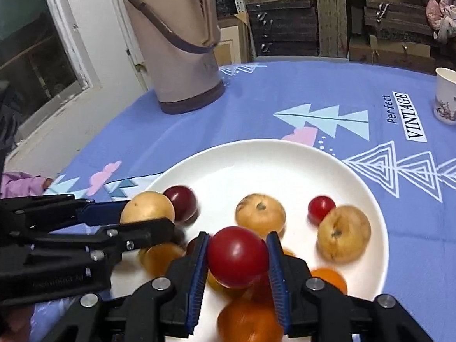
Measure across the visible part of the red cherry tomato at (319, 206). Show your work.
Real size ≈ 2.7 cm
Opposite edges: (308, 219), (328, 197)
Apparent size = √((328 - 308)² + (219 - 197)²) = 30 px
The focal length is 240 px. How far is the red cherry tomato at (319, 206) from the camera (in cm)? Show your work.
Distance from the camera = focal length · real size / apparent size = 240 · 2.7 / 30 = 21.6 cm
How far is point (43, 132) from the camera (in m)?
0.96
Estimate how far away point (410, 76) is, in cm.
41.9
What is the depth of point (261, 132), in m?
0.37
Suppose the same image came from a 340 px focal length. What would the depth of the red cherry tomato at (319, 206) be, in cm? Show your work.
Distance from the camera = focal length · real size / apparent size = 340 · 2.7 / 30 = 30.6 cm
